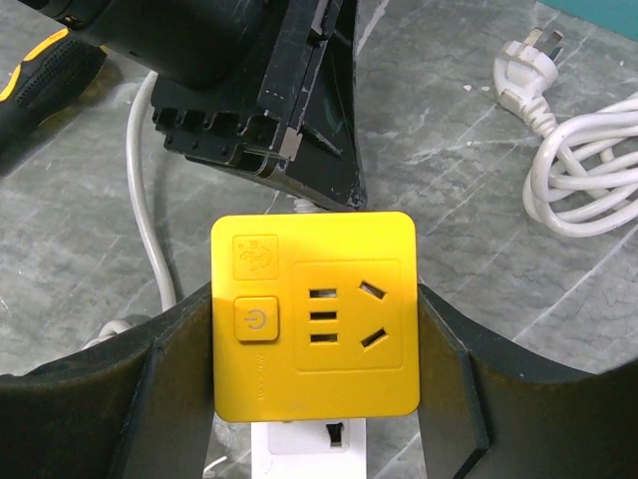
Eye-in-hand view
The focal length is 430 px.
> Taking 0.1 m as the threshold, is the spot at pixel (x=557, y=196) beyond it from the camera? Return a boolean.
True
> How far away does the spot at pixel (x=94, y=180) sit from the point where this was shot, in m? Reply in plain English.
Depth: 0.252 m.
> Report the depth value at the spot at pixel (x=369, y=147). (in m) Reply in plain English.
0.249 m from the camera.
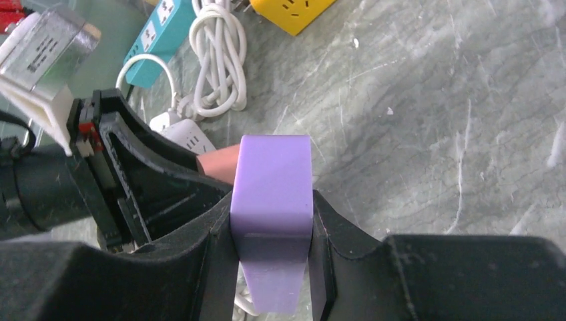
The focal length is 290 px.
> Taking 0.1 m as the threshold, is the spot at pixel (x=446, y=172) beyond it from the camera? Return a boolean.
True
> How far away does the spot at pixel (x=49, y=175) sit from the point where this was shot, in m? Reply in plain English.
Depth: 0.178 m.
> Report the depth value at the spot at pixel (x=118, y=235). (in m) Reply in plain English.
0.198 m from the camera.
